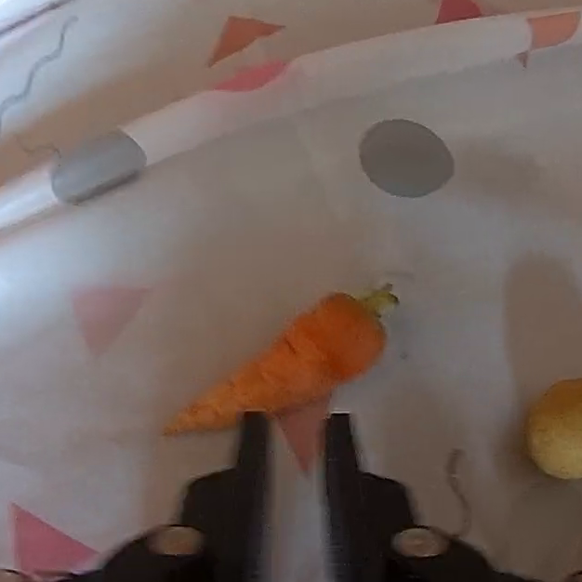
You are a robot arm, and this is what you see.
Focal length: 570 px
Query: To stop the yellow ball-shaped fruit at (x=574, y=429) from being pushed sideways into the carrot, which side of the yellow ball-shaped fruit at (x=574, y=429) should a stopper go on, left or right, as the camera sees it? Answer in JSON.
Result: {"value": "left"}
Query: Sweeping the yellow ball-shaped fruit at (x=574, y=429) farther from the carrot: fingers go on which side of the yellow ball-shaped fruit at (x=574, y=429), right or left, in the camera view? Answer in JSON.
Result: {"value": "left"}
